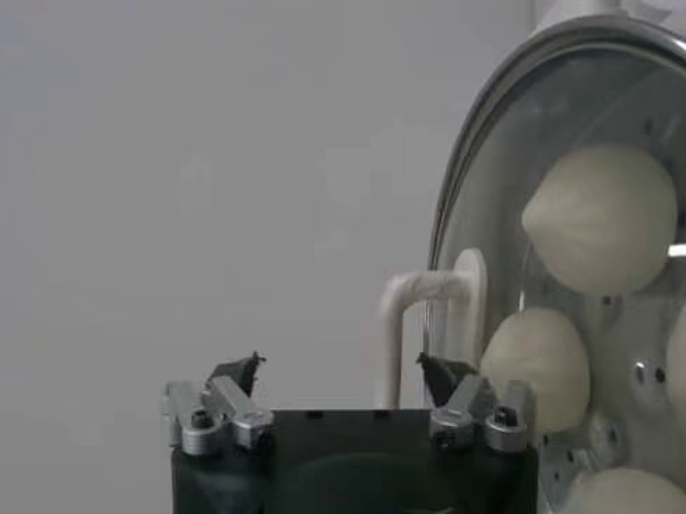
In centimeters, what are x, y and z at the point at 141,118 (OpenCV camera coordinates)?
(-25.3, -17.4, 56.2)

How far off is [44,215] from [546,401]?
22.06 inches

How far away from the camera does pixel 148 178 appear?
556 millimetres

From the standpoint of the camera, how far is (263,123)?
22.88 inches

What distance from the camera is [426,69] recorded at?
2.008 ft

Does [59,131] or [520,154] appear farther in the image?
[59,131]

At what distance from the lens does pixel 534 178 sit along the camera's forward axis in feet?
0.930

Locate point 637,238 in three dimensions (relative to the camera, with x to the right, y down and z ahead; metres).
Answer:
(0.141, -0.009, 0.227)

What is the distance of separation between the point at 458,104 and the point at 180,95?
0.359 m

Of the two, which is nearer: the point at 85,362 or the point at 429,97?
the point at 85,362

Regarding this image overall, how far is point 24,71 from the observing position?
21.30 inches

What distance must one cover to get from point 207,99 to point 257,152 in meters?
0.094

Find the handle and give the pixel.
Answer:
(431, 285)

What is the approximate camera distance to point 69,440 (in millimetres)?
514

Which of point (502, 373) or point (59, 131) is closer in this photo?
point (502, 373)

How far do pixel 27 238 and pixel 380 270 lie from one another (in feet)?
1.411

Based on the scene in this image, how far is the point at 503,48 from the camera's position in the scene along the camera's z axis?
2.053ft

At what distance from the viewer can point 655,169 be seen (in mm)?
228
